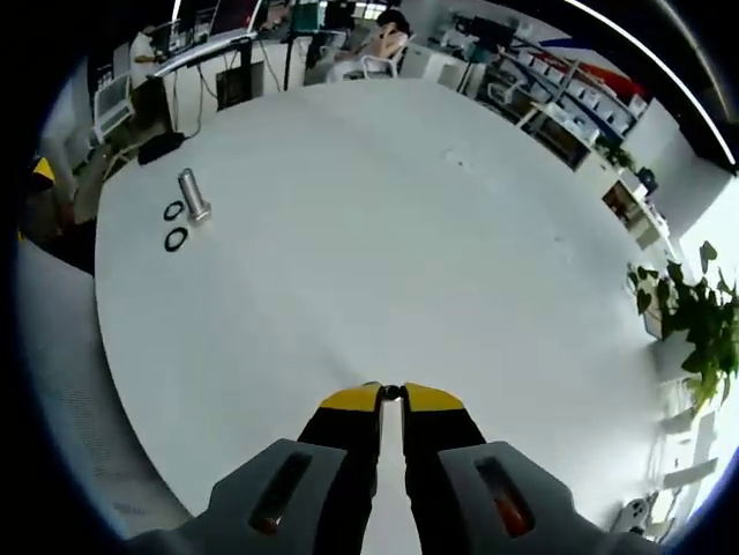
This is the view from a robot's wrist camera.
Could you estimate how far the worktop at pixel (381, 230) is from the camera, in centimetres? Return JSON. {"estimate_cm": 26.4}
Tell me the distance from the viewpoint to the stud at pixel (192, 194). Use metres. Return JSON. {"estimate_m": 0.187}
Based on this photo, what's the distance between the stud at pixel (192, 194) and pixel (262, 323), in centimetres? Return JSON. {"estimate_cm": 16.1}
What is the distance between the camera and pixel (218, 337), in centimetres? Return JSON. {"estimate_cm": 16.8}
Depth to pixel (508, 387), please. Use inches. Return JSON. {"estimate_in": 7.9}
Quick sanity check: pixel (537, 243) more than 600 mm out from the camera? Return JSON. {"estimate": false}
